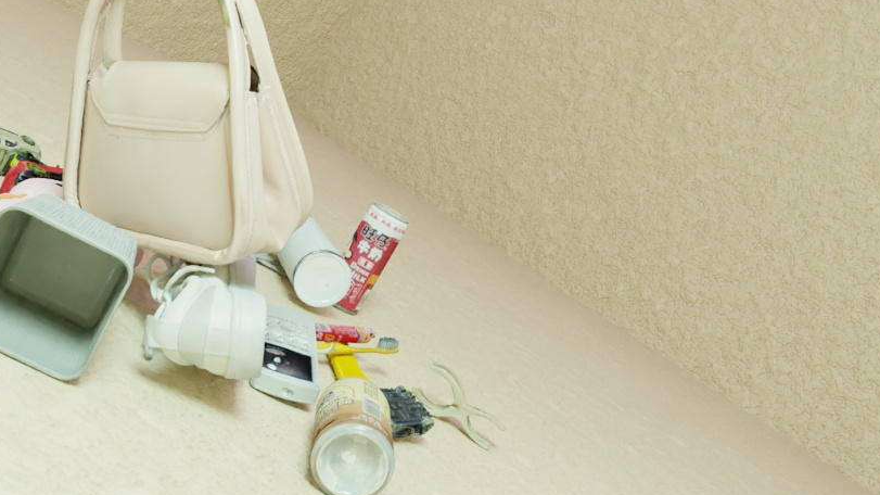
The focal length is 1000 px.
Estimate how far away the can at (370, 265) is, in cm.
121.6
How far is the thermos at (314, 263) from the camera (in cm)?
120.5
